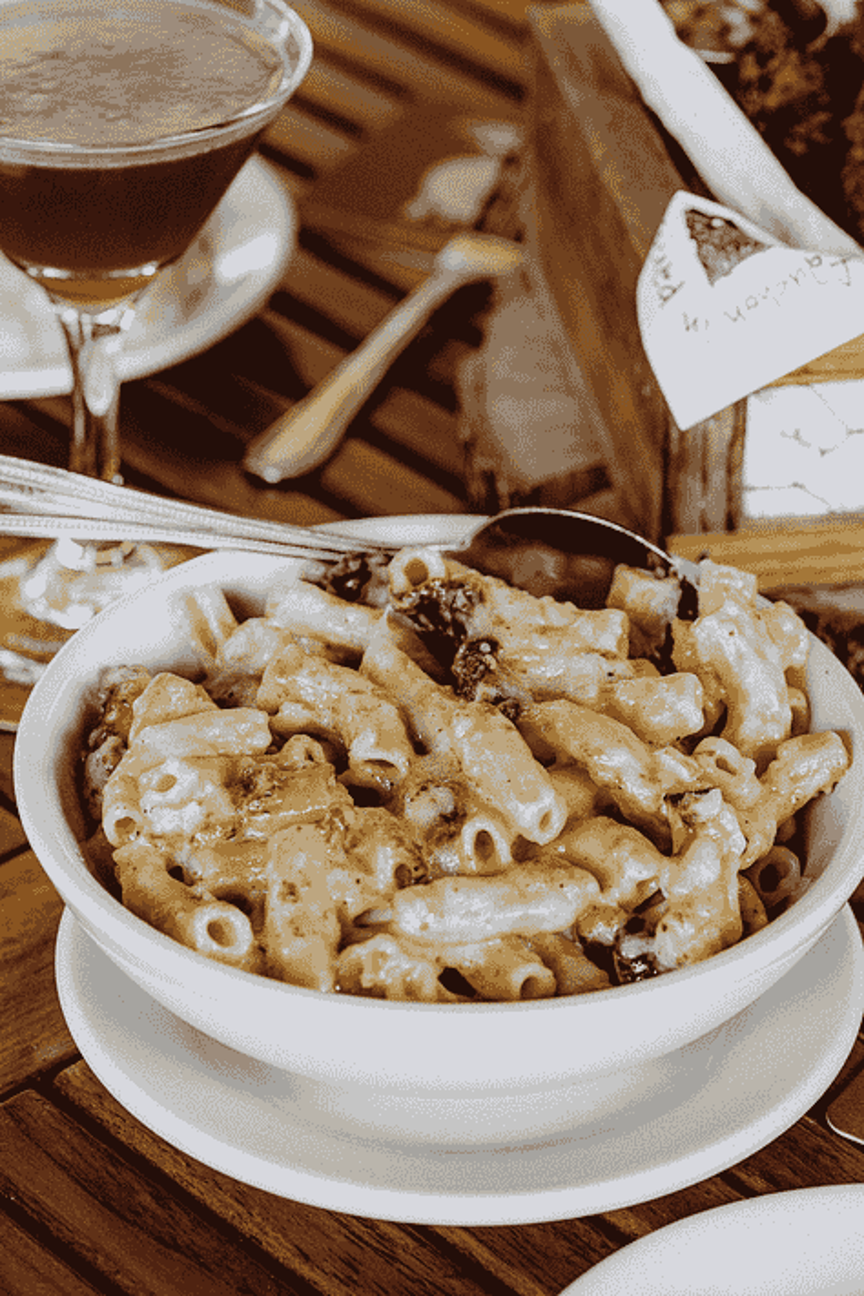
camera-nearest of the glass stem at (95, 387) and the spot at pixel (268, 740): The spot at pixel (268, 740).
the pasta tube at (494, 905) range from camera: 437 millimeters.
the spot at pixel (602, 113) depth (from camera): 670 millimeters.
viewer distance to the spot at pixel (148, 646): 499 millimeters.
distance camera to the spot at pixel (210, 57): 591 millimeters.
